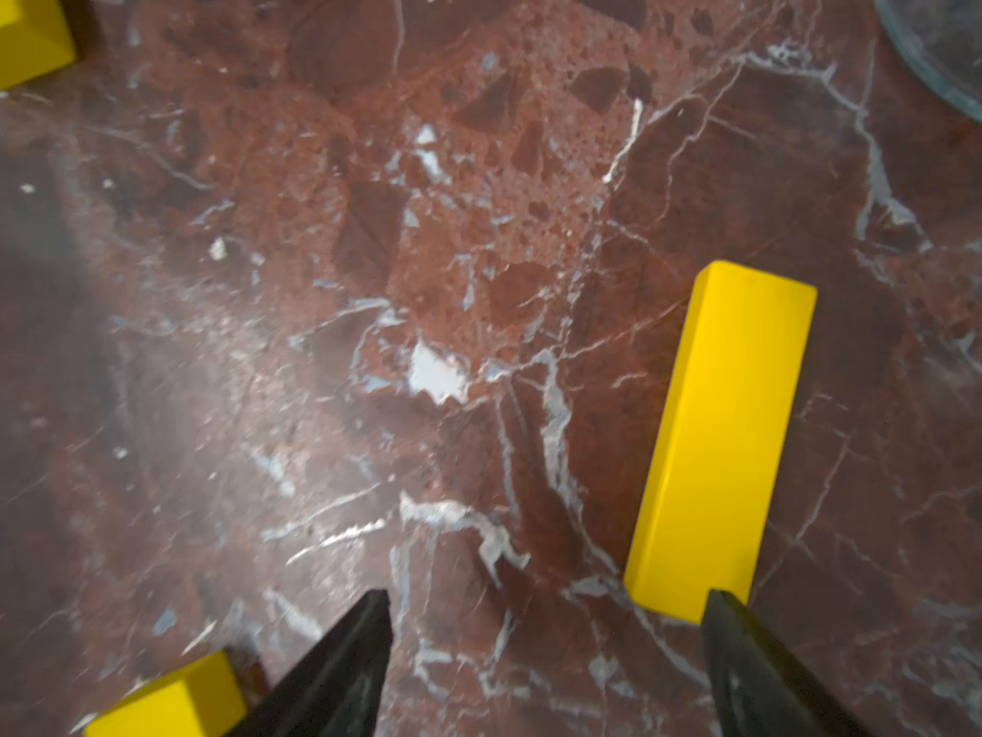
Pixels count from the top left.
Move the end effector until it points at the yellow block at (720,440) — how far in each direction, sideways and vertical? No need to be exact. 0.05 metres right; 0.02 metres up.
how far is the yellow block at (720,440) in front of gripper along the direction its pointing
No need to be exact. 0.03 metres.
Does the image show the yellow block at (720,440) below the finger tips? No.
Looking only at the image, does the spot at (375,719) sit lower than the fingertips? Yes.
